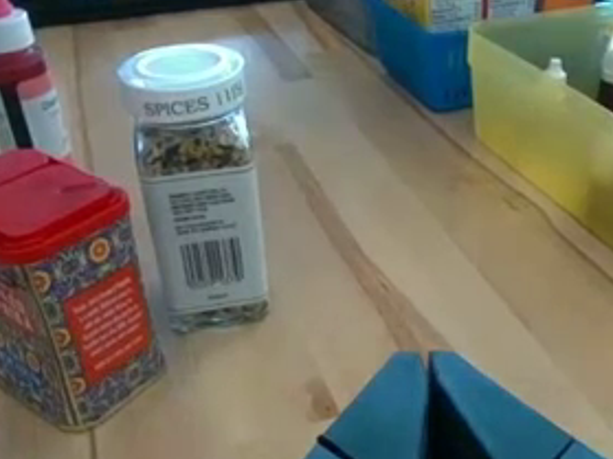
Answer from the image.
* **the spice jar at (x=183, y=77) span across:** 1.6 inches.
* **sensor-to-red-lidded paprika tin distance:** 8.8 inches.
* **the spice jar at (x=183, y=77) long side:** 4.4 inches.
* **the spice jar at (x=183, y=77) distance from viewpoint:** 9.6 inches.
